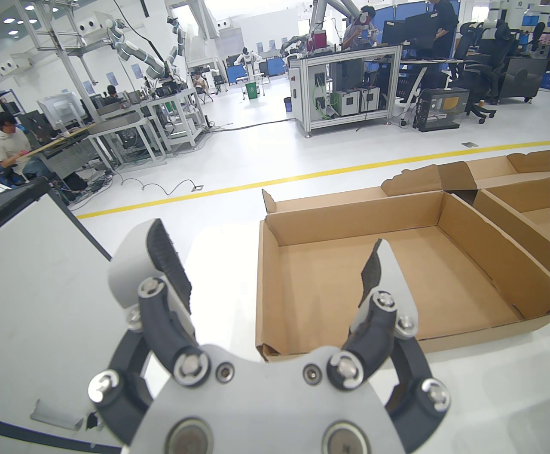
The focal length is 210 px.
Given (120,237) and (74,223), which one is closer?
(74,223)

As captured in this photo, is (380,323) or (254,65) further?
(254,65)

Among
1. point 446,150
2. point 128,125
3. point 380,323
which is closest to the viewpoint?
point 380,323

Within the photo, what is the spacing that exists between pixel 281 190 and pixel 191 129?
2.435m

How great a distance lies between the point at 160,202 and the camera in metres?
2.256

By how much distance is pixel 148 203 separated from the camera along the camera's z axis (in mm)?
2293

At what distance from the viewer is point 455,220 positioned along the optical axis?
1.035 ft

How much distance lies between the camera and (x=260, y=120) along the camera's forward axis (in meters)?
4.019

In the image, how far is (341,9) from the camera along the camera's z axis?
2496 millimetres

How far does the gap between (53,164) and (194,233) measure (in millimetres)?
2675

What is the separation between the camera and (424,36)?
2077 mm

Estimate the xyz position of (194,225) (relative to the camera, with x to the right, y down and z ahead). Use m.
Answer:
(-0.657, -0.039, 1.828)

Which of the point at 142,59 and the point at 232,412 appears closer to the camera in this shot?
the point at 232,412

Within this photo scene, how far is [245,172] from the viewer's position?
7.973 ft

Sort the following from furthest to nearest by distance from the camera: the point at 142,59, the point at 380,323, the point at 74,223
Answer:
the point at 142,59 > the point at 74,223 > the point at 380,323

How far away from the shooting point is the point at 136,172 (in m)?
3.121

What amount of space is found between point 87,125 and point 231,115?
8.868 feet

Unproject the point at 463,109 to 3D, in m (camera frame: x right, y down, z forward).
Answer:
(2.478, -1.535, 2.398)

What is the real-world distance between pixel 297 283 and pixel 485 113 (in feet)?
13.347

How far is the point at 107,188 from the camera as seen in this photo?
2882mm

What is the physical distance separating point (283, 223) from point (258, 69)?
6.996m

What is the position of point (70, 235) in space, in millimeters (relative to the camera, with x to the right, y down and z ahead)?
(-430, 12, 425)

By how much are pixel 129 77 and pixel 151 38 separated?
3.383ft
